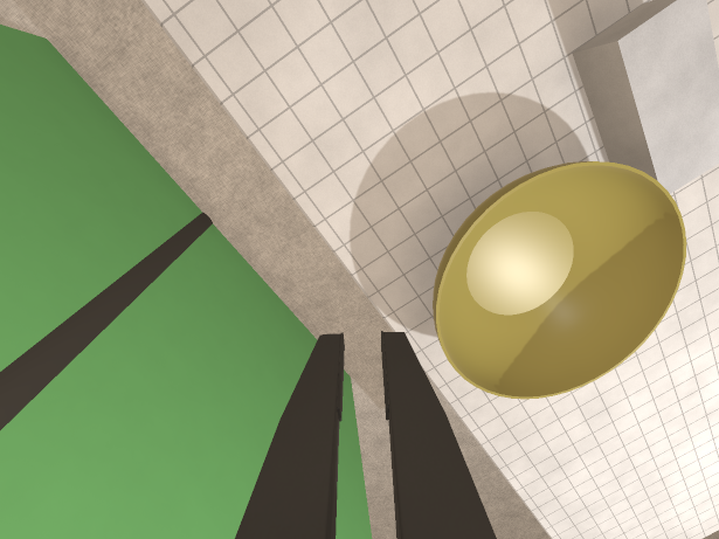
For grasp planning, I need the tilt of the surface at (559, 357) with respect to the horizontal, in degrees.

54

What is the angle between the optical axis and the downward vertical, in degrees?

26

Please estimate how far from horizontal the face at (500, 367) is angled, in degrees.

55

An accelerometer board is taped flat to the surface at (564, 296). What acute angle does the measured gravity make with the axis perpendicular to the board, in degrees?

31

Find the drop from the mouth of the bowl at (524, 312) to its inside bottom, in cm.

4.8

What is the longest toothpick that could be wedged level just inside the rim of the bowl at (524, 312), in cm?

16.7

